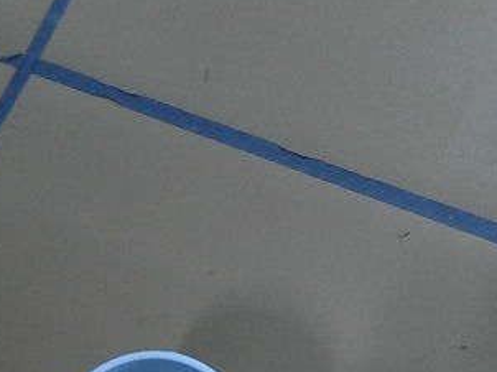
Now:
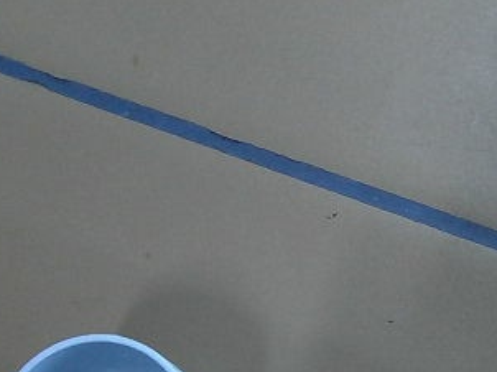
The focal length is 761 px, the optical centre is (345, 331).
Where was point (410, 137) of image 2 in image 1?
[489, 154]
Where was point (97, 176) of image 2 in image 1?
[164, 192]
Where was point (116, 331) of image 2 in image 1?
[175, 349]
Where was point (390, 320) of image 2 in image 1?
[464, 346]
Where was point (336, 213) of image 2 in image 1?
[408, 232]
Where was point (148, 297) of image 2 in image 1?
[211, 315]
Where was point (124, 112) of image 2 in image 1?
[193, 127]
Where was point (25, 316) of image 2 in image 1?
[86, 332]
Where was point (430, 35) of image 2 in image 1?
out of view
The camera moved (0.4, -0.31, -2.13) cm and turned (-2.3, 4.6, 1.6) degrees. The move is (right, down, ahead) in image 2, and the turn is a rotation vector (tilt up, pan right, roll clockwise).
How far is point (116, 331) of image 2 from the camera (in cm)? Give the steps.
Same point in image 1: (175, 349)
Lens distortion: small
Without the rotation = (175, 349) rotated by (2.3, -4.6, -1.6) degrees = (110, 324)
Disparity in y = 324 − 331 = -7 px, too small to triangulate
Estimated depth ≈ 39.5 cm
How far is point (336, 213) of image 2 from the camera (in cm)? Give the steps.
Same point in image 1: (408, 232)
Lens distortion: small
Without the rotation = (408, 232) rotated by (2.3, -4.6, -1.6) degrees = (344, 200)
Disparity in y = 200 − 213 = -13 px
Pixels from centre = 200 − 331 = -131 px
Depth = (focal length × move down − pixels from centre × move ahead) / disparity = (761 × (-0.31) − (-131) × (-2.13)) / (-13) = (-235.91 − 279.03) / (-13) = -514.94 / (-13) = 39.6 cm
